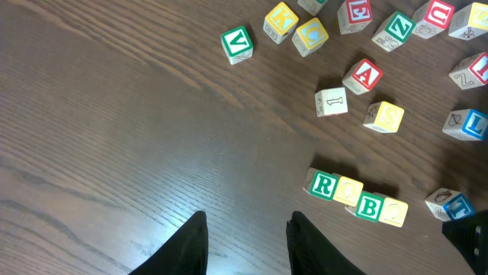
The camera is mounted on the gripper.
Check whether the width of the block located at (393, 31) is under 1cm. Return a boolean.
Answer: false
